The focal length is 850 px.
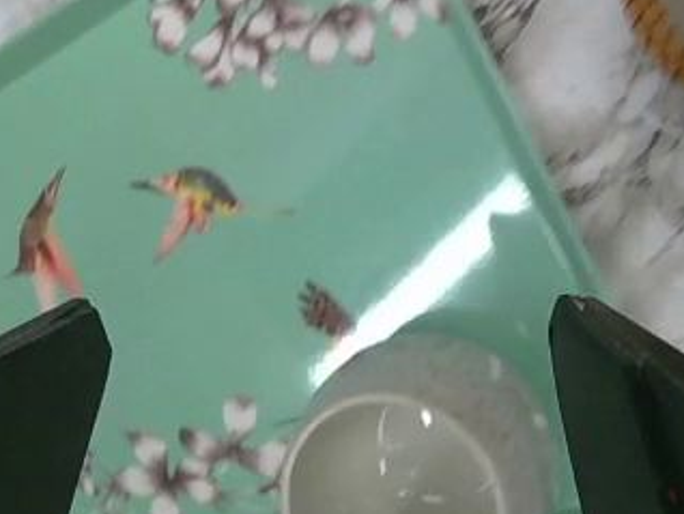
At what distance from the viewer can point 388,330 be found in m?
0.363

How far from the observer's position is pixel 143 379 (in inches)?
16.04

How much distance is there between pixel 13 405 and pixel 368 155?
0.260m

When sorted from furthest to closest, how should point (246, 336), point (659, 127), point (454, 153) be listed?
point (246, 336), point (454, 153), point (659, 127)

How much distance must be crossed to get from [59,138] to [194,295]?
10.5 centimetres

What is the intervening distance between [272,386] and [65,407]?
0.255m

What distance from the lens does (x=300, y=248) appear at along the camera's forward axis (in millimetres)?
373

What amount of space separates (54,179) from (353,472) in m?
0.202

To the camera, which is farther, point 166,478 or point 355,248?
point 166,478

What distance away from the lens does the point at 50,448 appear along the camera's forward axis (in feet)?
0.413

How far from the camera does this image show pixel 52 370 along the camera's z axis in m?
0.126

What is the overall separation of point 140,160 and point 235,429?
0.434ft

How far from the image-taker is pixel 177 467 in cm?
40.5

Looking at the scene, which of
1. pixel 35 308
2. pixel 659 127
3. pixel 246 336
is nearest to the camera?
pixel 659 127

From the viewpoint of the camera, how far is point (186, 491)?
15.94 inches

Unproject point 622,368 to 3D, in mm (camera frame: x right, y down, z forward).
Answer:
(37, 15, 111)

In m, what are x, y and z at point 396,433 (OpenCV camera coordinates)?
(0.024, 0.075, 0.365)

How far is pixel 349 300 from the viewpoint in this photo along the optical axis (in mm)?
368

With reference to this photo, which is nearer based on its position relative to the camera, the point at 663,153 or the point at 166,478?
the point at 663,153

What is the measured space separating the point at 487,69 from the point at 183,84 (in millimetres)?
142

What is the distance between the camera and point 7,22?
16.71 inches

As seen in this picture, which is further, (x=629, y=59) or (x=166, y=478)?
(x=166, y=478)

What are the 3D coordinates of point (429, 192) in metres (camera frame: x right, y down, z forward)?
(0.037, -0.027, 0.351)
